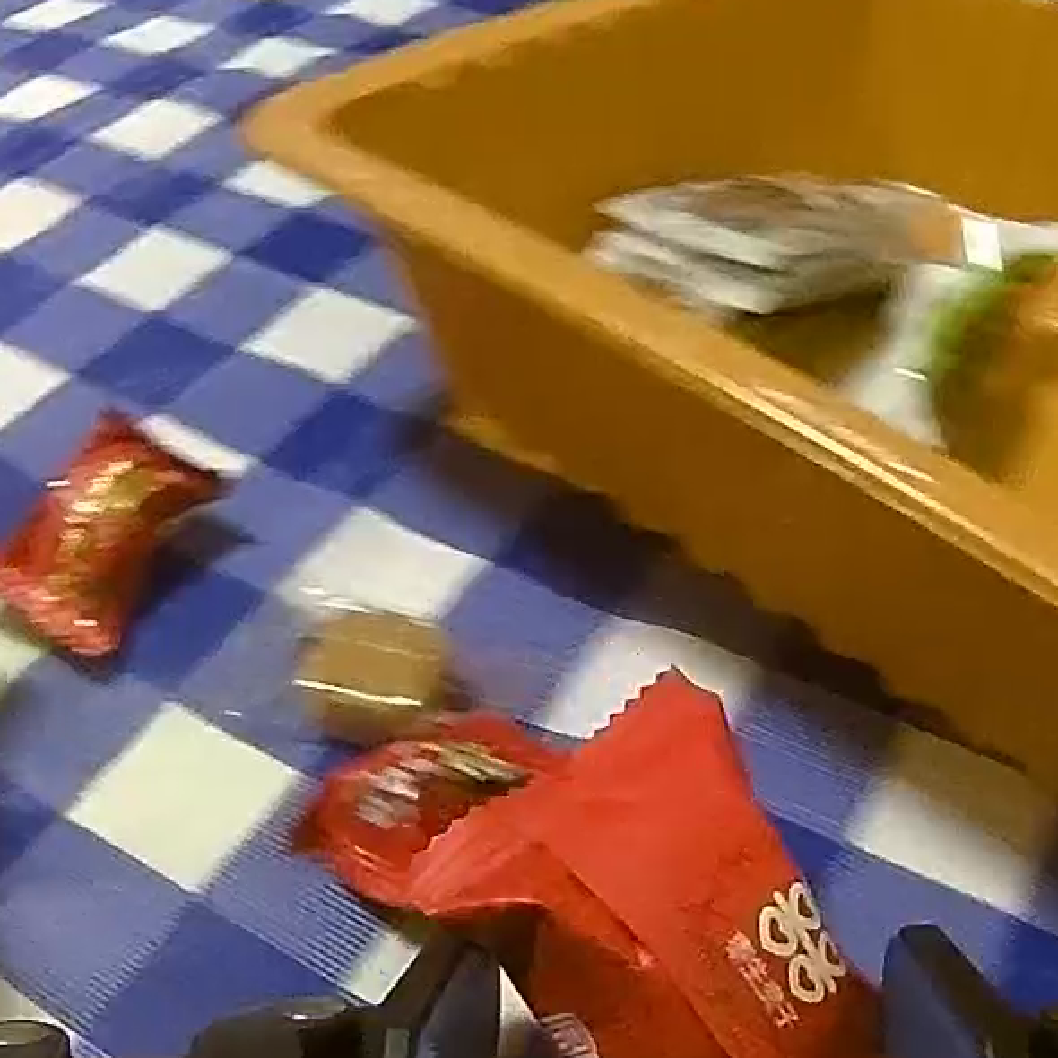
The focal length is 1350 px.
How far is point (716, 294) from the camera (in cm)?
26.2
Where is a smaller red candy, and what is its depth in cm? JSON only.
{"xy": [411, 793], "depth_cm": 18.7}
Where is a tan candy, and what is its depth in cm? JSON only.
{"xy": [375, 662], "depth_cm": 21.0}
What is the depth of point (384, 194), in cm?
20.6
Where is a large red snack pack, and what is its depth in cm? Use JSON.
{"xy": [680, 954], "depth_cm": 13.2}
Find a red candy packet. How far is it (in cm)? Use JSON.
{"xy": [97, 533], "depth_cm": 21.5}
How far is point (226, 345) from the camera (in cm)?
27.9
